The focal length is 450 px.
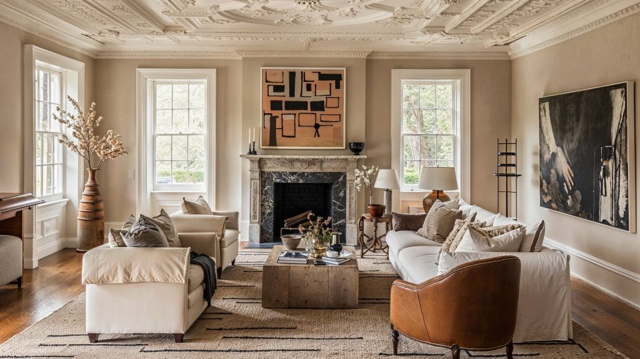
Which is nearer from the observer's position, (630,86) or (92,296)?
(92,296)

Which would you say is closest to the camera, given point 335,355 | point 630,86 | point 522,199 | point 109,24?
point 335,355

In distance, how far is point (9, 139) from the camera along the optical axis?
4914 millimetres

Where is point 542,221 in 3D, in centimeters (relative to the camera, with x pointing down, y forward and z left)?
(31, 333, -165)

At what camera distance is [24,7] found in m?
4.71

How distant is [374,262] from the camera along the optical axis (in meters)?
5.45

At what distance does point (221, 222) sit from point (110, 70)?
3.44m

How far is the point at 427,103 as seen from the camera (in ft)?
22.4

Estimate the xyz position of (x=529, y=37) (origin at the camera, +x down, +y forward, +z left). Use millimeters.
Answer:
(-1854, 5871, -2737)

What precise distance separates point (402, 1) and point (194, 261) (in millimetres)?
3366

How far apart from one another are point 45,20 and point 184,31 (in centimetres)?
153

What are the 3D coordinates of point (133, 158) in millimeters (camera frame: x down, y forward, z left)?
(-315, 6754, 2810)

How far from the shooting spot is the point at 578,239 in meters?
4.96

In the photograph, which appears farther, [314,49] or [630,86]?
[314,49]

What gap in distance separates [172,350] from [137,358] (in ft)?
0.72

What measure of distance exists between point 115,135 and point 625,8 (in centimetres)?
649

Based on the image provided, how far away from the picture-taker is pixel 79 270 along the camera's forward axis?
5.12 m

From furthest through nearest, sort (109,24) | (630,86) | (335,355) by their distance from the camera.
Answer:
(109,24)
(630,86)
(335,355)

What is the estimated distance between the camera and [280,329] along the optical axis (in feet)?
11.1

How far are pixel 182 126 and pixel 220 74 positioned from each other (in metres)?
1.00

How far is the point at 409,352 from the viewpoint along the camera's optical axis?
9.86 feet

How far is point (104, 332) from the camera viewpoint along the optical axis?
3.13 meters
